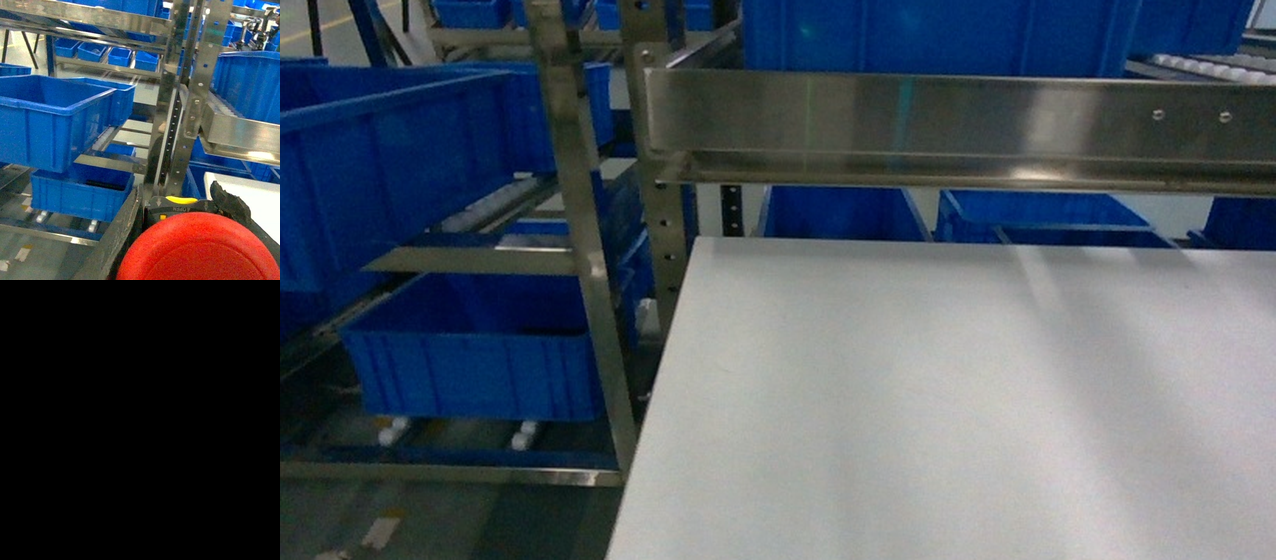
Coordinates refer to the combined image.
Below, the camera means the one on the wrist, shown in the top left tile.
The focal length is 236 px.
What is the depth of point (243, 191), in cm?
60.9
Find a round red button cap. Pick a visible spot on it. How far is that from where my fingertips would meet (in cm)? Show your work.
Where the fingertips would meet: at (174, 198), depth ≈ 10.0 cm
Round red button cap: at (199, 248), depth ≈ 6.0 cm
Forward = object depth − fingertip depth = 6.0 − 10.0 = -4.0 cm
Right of the fingertips ≈ 0.3 cm
Down from the fingertips ≈ 0.4 cm
Straight-line distance = √(forward² + right² + down²) = √((-4.0)² + 0.3² + 0.4²) = 4.0 cm
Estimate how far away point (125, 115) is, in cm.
114.4
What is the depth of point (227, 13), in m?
0.557
